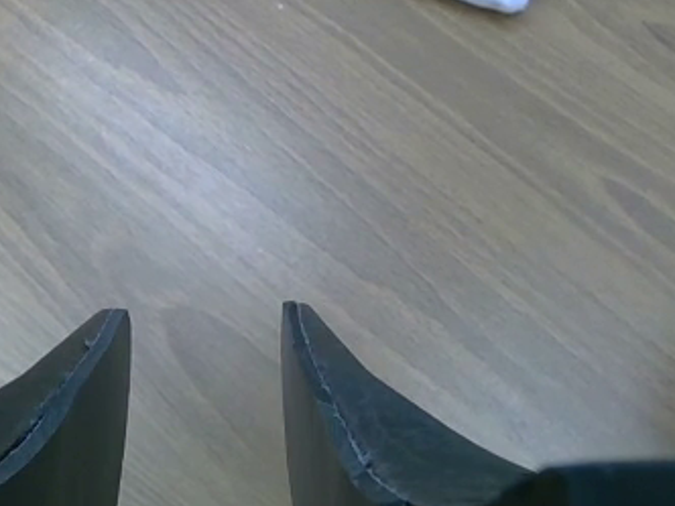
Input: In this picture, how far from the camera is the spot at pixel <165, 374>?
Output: 11.6 inches
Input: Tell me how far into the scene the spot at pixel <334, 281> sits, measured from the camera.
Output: 11.8 inches
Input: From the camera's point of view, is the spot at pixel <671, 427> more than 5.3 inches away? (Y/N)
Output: Y
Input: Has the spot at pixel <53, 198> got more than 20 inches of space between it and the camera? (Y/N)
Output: N
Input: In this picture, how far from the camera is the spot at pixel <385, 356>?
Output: 11.5 inches
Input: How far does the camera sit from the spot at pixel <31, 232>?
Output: 12.2 inches
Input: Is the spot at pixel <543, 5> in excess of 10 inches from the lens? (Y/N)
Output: Y
